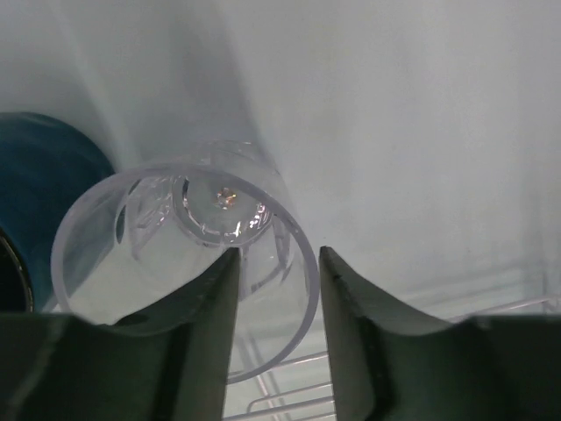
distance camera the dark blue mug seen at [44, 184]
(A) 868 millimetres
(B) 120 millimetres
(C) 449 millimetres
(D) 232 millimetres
(B) 120 millimetres
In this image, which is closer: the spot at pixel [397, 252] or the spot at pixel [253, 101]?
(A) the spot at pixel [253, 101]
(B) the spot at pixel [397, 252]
(A) the spot at pixel [253, 101]
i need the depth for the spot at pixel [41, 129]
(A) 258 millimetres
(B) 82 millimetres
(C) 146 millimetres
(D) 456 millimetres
(C) 146 millimetres
